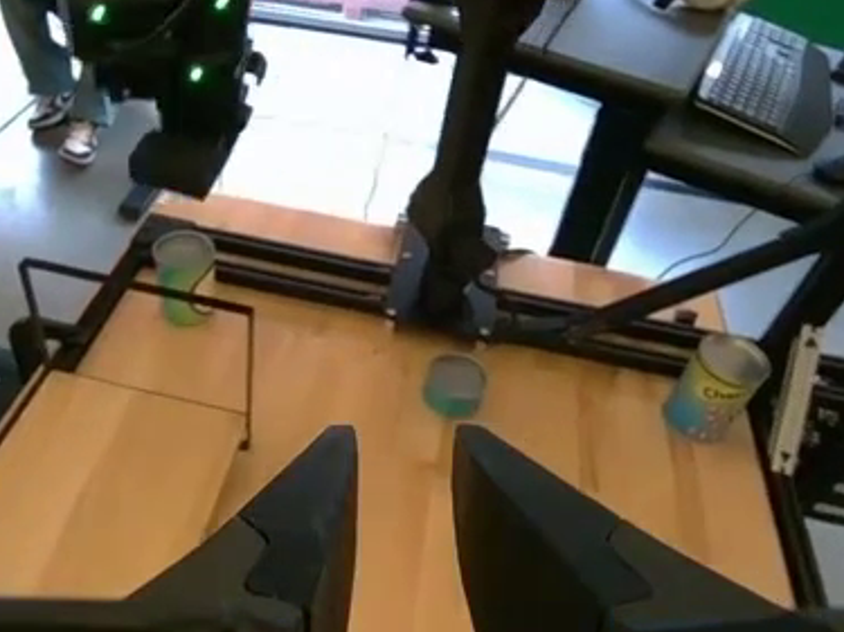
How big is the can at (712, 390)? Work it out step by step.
Physical size: about 11.3 cm
Edges: (682, 432), (748, 341)
Size in pixels = sqrt((748 - 682)^2 + (432 - 341)^2) = 112 px
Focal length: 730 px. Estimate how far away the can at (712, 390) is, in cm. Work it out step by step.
Depth = focal length * physical size / size in pixels = 730 * 11.3 / 112 = 73.7 cm
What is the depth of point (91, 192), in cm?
249.7
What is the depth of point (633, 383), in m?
0.819
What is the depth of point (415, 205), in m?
0.768
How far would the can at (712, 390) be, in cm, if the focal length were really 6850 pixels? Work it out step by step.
Depth = focal length * physical size / size in pixels = 6850 * 11.3 / 112 = 691.1 cm
